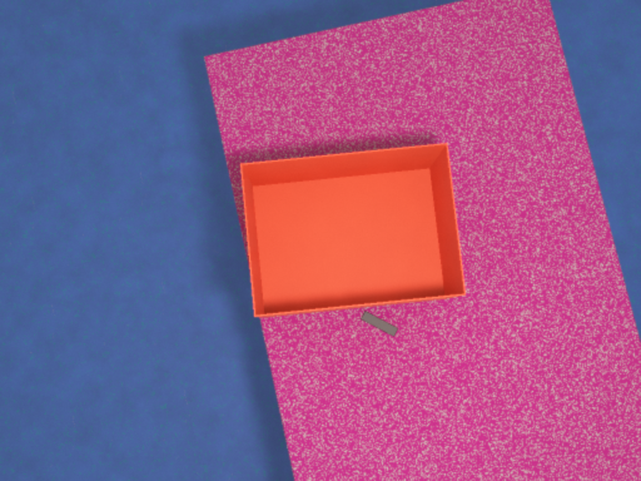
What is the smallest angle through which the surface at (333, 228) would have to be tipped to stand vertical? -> about 90 deg
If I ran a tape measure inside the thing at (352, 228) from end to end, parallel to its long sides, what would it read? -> about 11.1 inches
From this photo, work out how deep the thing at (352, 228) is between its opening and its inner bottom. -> about 6.5 inches
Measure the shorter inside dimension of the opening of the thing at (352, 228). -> about 8.1 inches
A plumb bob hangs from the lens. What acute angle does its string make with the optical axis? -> about 6 deg
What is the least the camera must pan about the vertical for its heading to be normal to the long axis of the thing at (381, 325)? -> about 28 deg
